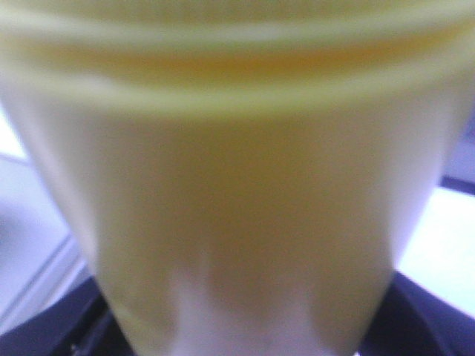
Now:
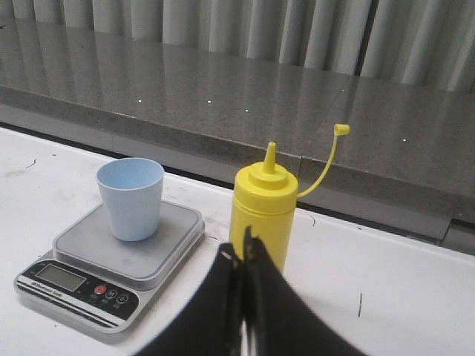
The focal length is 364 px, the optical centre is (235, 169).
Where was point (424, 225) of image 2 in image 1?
out of view
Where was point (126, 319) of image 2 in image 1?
out of view
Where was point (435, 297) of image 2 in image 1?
out of view
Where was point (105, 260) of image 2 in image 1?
out of view
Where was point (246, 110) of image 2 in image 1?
out of view
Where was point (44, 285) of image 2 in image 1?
out of view
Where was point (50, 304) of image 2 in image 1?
out of view
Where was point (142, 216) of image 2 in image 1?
out of view
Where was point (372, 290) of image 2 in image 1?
out of view
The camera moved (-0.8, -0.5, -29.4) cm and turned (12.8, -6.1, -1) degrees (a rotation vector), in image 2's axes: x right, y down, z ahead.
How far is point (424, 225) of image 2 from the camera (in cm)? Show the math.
In image 1: out of view, so can't triangulate
Depth ≈ 55.1 cm
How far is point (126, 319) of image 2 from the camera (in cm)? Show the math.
In image 1: out of view, so can't triangulate
Depth ≈ 37.1 cm
